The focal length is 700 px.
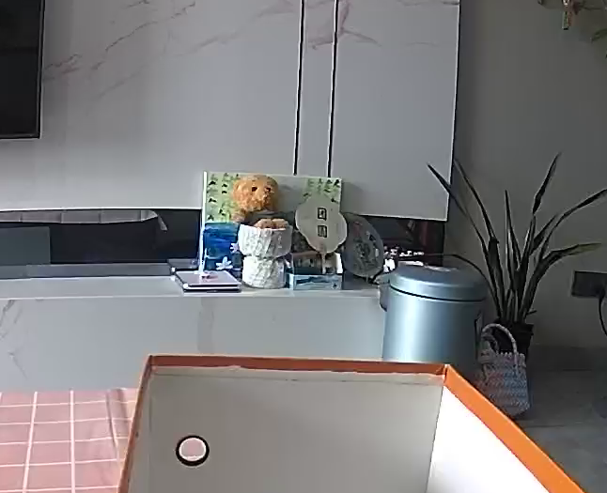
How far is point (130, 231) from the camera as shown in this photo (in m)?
1.877

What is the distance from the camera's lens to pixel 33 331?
1.583 metres

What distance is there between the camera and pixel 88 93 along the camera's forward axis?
178.8 cm

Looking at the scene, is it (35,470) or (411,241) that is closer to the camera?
(35,470)

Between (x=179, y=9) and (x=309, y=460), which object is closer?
(x=309, y=460)

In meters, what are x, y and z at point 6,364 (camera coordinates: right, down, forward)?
(-0.713, 0.265, 1.572)

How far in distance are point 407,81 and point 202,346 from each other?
3.200ft

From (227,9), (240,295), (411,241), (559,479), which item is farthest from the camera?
(411,241)

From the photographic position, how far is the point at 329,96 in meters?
1.969

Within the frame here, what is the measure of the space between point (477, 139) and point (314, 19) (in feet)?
2.015

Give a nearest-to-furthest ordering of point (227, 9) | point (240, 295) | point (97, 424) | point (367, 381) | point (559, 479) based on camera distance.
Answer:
point (559, 479)
point (367, 381)
point (97, 424)
point (240, 295)
point (227, 9)

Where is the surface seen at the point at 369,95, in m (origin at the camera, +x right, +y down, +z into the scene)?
(0.192, -0.440, 2.001)

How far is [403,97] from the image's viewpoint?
2030mm

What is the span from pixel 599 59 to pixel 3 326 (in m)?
2.016

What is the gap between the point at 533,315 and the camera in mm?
2271

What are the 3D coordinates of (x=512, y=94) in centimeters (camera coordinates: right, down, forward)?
(65.8, -50.2, 214.4)

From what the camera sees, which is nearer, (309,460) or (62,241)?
(309,460)

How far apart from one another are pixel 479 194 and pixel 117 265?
1.101 meters

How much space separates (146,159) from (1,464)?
141.2cm

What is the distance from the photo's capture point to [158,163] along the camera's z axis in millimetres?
1866

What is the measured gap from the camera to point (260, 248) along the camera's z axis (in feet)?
5.953

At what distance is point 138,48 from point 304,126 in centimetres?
50.0

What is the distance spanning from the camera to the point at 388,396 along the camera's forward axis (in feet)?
1.594
